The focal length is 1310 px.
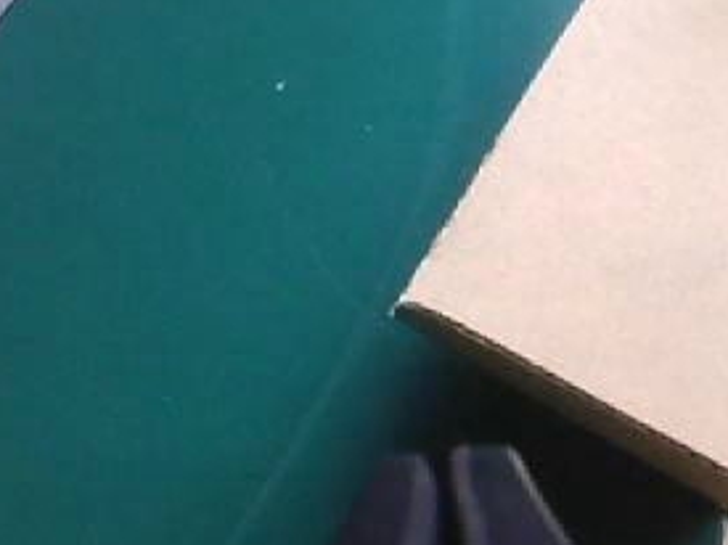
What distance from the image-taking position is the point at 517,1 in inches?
20.56

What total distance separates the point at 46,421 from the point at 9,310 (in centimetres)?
5.1

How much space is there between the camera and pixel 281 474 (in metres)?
0.352

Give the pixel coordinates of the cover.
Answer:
[649,165]

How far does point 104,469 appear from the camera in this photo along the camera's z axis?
360 mm

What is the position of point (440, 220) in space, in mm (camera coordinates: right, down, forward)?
(25, -17, 422)

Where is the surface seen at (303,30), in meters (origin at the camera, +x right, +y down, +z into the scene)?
(-0.024, -0.097, 0.522)

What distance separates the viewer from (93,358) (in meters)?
0.393

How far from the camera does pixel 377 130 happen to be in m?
0.465

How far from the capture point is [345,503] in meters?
0.342

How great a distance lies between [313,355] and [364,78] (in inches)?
5.80

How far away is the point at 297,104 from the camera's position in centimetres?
48.3

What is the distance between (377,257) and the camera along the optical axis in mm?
413
